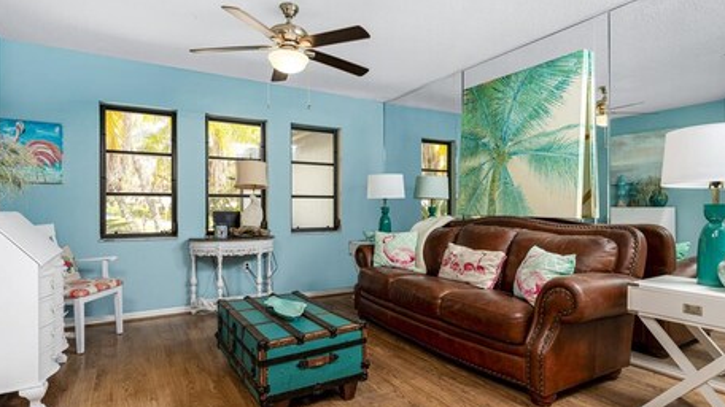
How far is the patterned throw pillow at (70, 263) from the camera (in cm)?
341.0
